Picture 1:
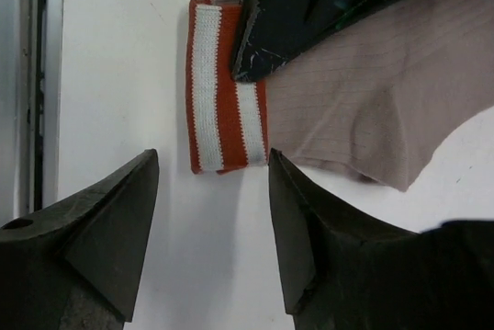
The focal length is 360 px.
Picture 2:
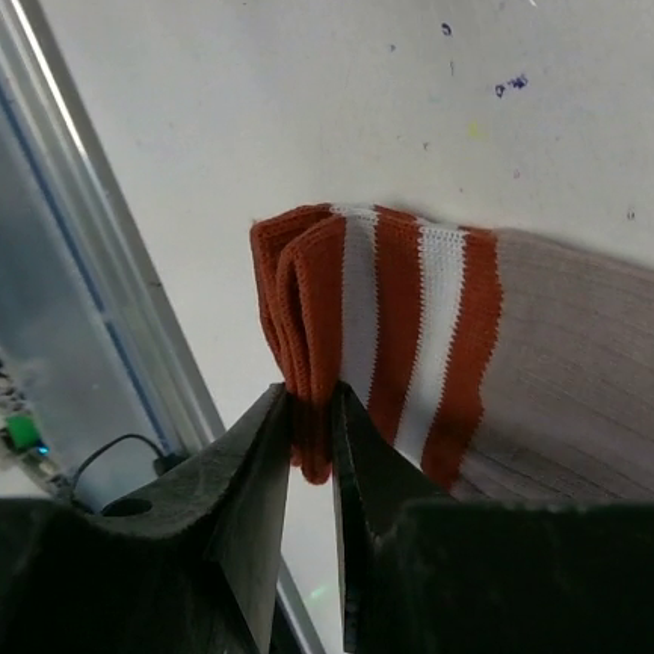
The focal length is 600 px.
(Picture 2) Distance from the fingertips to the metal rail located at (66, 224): 8.2 inches.
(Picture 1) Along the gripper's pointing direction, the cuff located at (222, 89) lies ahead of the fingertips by 1.0 inches.
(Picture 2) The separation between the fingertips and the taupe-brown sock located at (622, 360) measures 2.9 inches.
